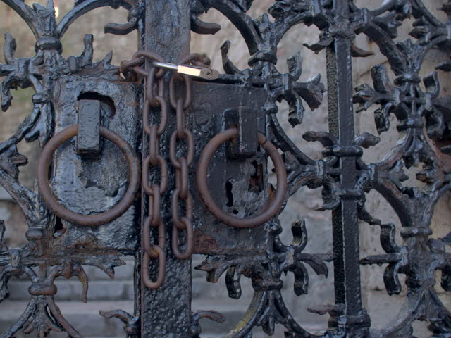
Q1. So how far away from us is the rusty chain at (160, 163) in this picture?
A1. around 84.6 centimetres

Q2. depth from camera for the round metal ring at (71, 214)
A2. around 85.6 centimetres

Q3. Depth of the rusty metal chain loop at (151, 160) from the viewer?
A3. around 84.7 centimetres

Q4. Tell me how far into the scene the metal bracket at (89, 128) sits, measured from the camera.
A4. around 87.5 centimetres

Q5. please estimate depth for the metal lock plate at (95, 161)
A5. around 90.2 centimetres

